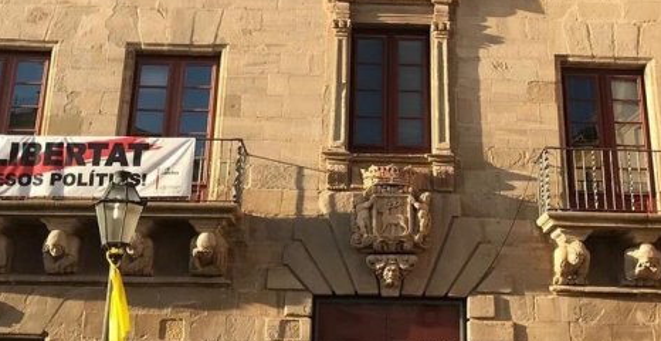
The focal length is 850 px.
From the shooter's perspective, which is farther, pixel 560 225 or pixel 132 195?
pixel 560 225

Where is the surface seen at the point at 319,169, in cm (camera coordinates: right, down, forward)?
(-14, -1, 1140)

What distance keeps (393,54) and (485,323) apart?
4027mm

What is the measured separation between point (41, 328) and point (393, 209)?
466cm

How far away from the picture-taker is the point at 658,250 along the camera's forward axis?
10751 millimetres

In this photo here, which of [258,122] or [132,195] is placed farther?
[258,122]

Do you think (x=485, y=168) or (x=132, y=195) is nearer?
(x=132, y=195)

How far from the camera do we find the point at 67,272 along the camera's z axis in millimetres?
10940

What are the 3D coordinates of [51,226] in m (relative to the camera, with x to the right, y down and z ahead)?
(-3.48, 0.70, 10.81)

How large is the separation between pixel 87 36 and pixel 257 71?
97.0 inches

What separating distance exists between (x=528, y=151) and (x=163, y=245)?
198 inches

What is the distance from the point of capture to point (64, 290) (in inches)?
432

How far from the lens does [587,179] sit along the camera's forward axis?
452 inches

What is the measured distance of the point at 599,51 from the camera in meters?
12.0

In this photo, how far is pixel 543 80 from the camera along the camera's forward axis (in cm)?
1186

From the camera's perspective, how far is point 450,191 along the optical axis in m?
11.2

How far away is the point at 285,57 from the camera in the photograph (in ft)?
39.4

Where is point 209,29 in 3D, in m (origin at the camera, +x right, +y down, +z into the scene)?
(-1.71, -2.00, 12.17)

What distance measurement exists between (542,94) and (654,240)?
2.55 meters

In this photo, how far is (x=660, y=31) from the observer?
1214cm

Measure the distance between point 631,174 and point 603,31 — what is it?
7.06 feet
